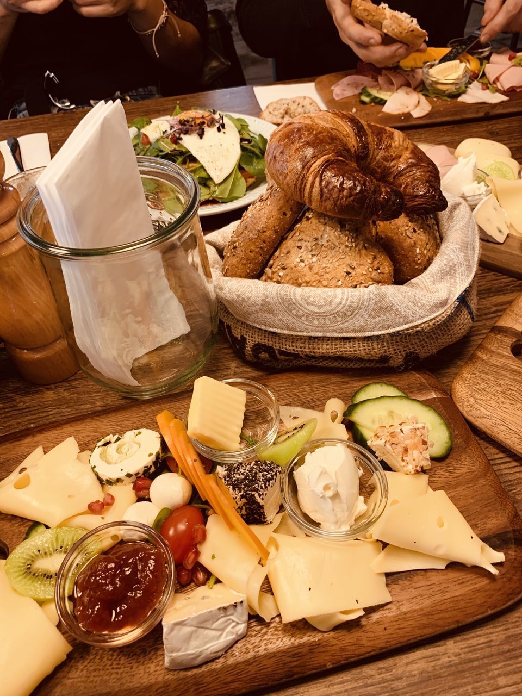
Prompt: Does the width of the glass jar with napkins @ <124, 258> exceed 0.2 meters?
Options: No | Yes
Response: No

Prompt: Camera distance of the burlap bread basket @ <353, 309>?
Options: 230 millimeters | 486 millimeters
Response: 486 millimeters

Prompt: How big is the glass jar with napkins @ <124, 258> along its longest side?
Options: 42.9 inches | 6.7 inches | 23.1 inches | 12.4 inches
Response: 6.7 inches

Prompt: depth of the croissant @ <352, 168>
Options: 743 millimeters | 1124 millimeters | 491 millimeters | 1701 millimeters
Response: 491 millimeters

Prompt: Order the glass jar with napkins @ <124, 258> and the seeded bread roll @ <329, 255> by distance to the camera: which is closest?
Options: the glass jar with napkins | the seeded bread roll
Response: the glass jar with napkins

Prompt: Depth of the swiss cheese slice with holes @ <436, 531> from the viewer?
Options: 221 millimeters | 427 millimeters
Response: 427 millimeters

